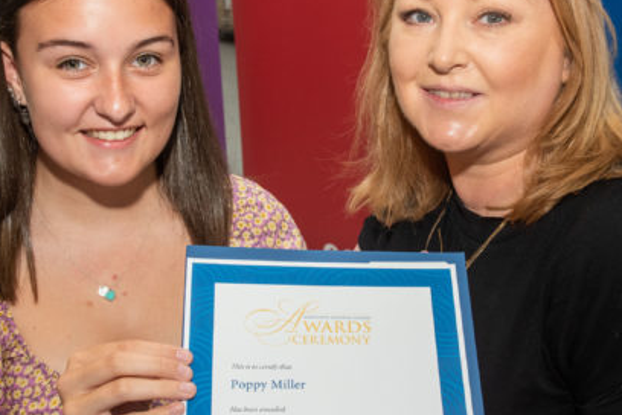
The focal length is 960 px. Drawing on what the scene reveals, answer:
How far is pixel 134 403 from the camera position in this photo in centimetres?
124

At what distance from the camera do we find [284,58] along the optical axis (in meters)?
3.21

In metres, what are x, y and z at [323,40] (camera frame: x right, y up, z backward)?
(0.04, 0.53, -3.08)

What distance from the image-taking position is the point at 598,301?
3.66ft

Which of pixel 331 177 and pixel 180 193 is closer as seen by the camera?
pixel 180 193

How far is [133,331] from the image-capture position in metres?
1.38

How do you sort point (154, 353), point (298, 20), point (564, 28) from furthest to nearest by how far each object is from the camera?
point (298, 20), point (564, 28), point (154, 353)

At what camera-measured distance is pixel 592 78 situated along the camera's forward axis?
1.27 meters

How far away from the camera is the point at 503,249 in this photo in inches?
49.0

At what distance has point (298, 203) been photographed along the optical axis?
11.0 ft

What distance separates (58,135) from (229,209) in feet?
1.02

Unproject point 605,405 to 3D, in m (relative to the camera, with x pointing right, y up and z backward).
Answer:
(0.35, -0.23, -1.12)

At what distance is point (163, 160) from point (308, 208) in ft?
6.12

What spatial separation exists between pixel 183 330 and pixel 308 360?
148 millimetres

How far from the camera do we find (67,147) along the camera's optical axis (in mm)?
1270

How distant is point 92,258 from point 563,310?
26.5 inches

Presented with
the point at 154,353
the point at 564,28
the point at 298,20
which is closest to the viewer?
the point at 154,353

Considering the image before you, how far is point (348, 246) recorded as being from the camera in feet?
10.5

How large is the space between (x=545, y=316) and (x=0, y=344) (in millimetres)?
719

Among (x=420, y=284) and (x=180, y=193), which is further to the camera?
(x=180, y=193)

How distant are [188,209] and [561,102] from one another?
56cm

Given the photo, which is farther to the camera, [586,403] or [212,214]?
[212,214]

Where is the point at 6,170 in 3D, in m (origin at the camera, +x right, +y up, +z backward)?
(-0.43, 0.05, -1.38)
